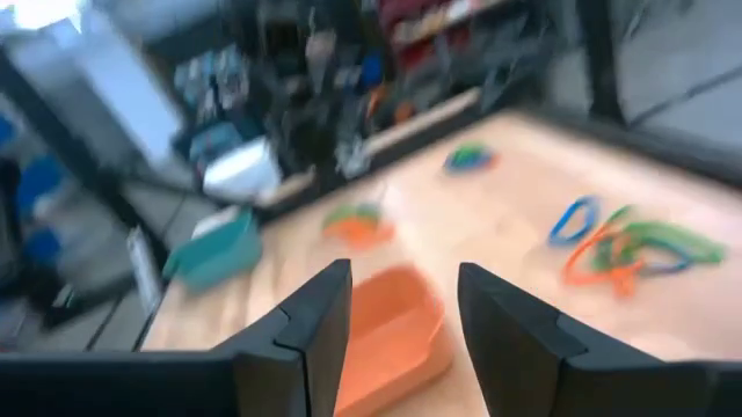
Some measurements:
fingertip-to-orange basket at (400, 348) distance: 27.5 centimeters
